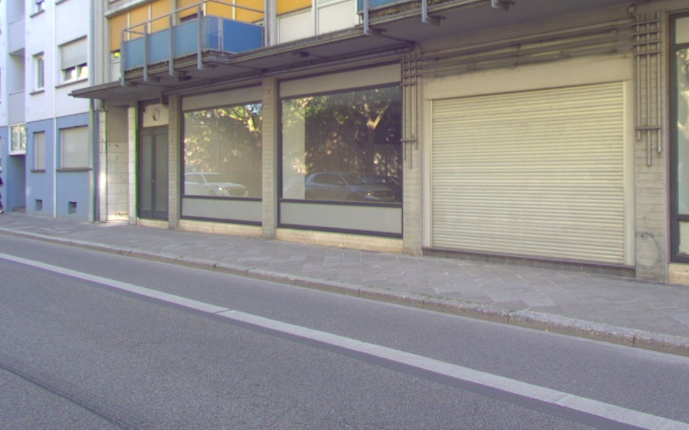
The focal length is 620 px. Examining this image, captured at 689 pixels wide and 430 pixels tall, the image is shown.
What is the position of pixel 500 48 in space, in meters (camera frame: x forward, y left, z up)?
(9.15, -2.39, 2.47)

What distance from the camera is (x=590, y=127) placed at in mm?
8268

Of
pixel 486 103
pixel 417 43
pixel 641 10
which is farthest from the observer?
pixel 417 43

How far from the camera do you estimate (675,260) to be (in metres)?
7.55

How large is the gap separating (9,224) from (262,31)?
1244cm

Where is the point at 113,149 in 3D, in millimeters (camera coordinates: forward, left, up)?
(19097, 6923, 1954)

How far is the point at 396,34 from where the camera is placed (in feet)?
31.6

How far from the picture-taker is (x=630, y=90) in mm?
7822

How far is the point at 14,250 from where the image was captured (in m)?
14.4

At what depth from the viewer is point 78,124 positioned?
20.3m

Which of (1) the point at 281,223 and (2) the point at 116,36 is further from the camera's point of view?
(2) the point at 116,36

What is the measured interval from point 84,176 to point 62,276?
10.8 metres

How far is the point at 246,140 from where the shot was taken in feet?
57.4

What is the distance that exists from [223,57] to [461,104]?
17.3ft

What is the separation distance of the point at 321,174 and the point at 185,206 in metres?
4.99

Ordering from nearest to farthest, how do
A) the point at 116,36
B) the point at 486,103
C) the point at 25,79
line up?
the point at 486,103
the point at 116,36
the point at 25,79

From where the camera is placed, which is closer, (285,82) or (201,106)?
(285,82)

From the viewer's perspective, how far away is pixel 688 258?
24.5 feet

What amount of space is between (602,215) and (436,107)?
10.7ft

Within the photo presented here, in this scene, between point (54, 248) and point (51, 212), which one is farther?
point (51, 212)

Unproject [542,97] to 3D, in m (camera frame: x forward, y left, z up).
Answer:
(8.75, -2.90, 1.67)

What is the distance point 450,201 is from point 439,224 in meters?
0.44

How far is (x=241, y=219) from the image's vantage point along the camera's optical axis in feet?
46.6
